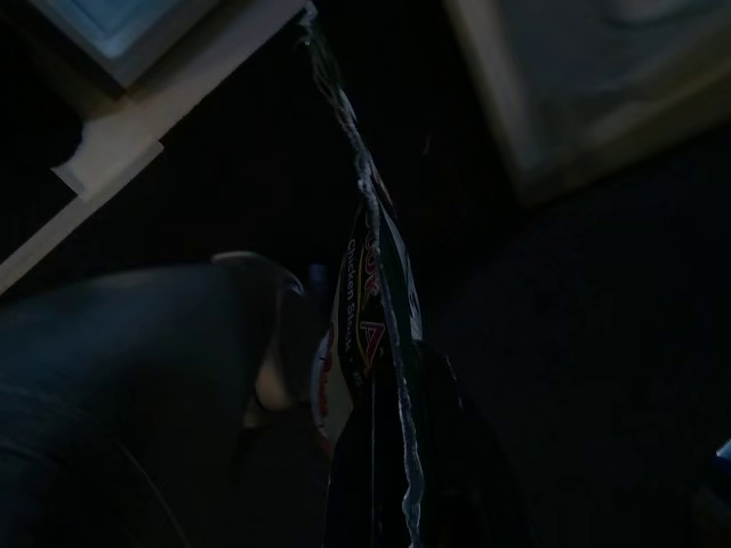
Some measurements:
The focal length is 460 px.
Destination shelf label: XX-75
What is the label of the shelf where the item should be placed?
The item should be placed on the shelf labelled XX-75.
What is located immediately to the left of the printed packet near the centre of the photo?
A dark, blurred gripper part.
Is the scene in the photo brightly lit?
No, it is very dark.
What is the depth value of the point at (459,427)? I need it in meters.
0.073 m
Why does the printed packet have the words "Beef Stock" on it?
It does not; it reads "Chicken Stock".
